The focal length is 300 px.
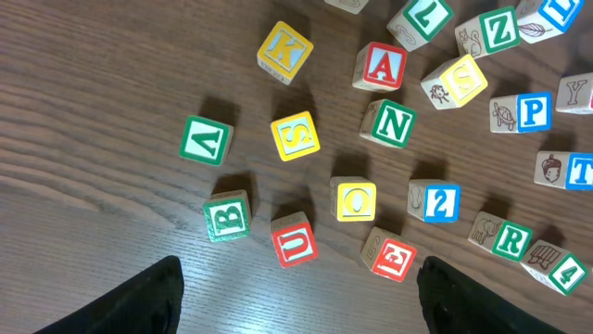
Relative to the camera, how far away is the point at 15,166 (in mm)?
228

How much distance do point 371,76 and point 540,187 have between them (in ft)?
0.67

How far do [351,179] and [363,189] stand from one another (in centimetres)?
1.5

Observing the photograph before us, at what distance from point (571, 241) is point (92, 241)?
1.432 feet

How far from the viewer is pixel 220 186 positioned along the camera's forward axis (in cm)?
24.8

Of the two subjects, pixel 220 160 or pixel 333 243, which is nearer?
pixel 220 160

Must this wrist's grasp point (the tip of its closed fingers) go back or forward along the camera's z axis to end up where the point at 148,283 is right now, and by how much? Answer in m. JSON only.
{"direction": "back", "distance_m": 0.020}

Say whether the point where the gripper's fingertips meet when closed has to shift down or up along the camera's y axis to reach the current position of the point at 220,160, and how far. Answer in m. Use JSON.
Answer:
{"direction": "up", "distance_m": 0.038}

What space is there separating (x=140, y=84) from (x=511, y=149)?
1.060ft

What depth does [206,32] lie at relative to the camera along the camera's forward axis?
232 mm

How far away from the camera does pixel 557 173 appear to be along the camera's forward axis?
0.26 meters

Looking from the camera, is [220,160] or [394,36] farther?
[394,36]

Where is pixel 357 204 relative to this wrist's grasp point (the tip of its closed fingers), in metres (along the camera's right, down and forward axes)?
(0.046, -0.005, 0.135)

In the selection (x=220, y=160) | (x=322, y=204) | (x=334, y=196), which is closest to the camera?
(x=220, y=160)

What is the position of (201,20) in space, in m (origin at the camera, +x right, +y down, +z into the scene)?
(-0.075, -0.113, 0.231)

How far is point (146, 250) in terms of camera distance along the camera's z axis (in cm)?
24.7

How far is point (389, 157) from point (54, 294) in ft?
0.98

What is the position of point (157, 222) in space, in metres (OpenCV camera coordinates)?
(-0.115, 0.045, 0.245)

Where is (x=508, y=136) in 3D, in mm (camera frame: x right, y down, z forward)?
(190, -28, 270)

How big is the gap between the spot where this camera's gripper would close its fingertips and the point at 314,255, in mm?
141

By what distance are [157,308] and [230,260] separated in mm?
182

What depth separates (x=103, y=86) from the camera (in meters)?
0.23

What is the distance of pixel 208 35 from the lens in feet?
0.76

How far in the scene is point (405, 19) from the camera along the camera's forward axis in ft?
0.72

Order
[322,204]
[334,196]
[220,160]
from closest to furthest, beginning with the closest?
[220,160] < [334,196] < [322,204]

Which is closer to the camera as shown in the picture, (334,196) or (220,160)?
(220,160)

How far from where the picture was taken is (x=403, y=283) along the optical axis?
10.88 inches
